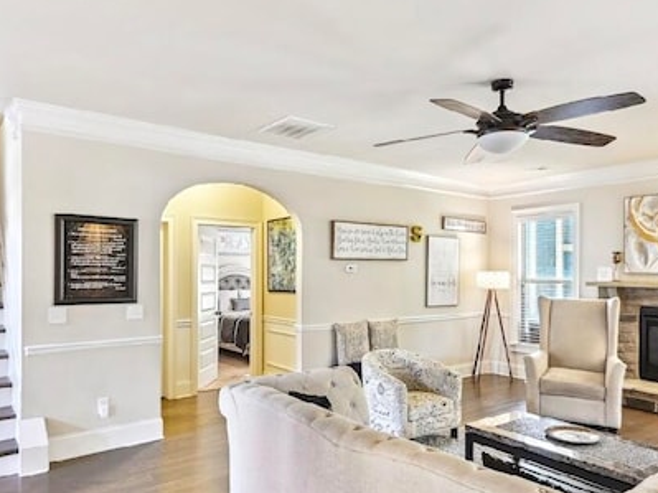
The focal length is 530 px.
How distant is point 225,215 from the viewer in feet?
21.6

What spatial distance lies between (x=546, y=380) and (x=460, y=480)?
3.73 m

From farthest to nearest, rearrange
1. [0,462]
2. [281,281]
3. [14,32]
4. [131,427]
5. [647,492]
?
1. [281,281]
2. [131,427]
3. [0,462]
4. [14,32]
5. [647,492]

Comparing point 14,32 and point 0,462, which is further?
point 0,462

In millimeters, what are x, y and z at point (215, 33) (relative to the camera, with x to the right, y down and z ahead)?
(-589, -1099, 2871)

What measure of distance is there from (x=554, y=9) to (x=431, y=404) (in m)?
2.93

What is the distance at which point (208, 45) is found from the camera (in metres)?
3.02

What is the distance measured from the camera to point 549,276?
691 centimetres

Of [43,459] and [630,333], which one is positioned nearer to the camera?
[43,459]

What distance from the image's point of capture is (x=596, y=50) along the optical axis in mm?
3013

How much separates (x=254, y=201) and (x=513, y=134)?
4.14 meters

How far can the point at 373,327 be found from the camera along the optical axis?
6.06m

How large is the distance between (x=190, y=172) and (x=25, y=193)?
1330 mm

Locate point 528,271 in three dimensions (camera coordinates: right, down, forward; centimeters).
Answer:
(271, 34, 717)

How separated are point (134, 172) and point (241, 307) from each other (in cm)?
643

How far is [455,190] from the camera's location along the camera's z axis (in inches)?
281

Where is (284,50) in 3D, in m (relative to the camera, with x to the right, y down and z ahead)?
(-0.24, -1.08, 3.06)

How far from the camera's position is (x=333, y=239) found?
19.2 feet

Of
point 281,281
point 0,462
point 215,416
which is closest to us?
point 0,462

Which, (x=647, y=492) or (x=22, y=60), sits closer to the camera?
(x=647, y=492)

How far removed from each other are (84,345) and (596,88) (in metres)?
4.21

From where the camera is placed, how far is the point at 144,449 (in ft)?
14.1

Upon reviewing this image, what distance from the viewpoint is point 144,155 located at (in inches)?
182
